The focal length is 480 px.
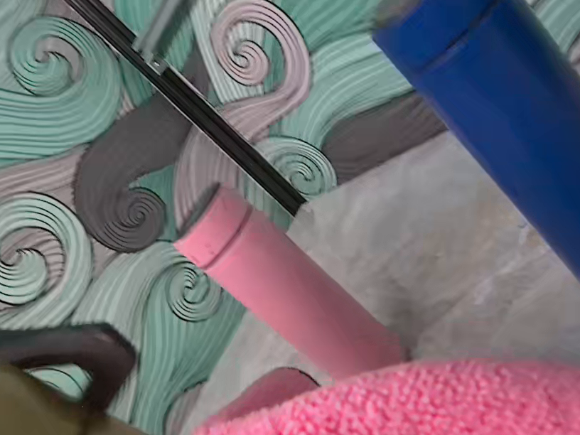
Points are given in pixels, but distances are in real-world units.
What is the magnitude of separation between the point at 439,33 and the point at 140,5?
0.659m

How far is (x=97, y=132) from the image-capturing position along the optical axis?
79.2cm

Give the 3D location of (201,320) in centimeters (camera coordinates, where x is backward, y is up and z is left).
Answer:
(-83.4, -17.4, 16.0)

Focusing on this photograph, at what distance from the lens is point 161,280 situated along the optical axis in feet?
2.647

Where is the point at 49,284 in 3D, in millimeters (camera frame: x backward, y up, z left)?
(-694, -97, 373)

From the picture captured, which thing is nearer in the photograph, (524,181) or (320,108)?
(524,181)

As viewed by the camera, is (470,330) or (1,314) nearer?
(470,330)

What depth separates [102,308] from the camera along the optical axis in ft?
2.414

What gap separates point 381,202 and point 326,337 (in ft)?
1.066

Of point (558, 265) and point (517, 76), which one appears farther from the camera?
point (558, 265)

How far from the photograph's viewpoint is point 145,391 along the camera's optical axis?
74.4 cm

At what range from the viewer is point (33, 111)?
73.7 cm

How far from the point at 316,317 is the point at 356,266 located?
237mm

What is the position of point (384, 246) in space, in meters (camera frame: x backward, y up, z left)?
(-0.606, -0.036, -0.112)

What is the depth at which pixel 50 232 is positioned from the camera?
711mm

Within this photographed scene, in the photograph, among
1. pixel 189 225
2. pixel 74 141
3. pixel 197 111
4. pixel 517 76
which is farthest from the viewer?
pixel 197 111

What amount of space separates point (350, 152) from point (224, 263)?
521mm

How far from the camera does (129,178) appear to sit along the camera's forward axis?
2.658ft

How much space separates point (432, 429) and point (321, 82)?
2.406 ft

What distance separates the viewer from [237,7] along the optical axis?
74.5 cm

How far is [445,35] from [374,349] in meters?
0.241

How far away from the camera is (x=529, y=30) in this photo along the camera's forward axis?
272 mm

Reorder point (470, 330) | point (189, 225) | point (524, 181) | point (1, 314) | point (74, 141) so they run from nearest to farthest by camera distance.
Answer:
1. point (524, 181)
2. point (189, 225)
3. point (470, 330)
4. point (1, 314)
5. point (74, 141)
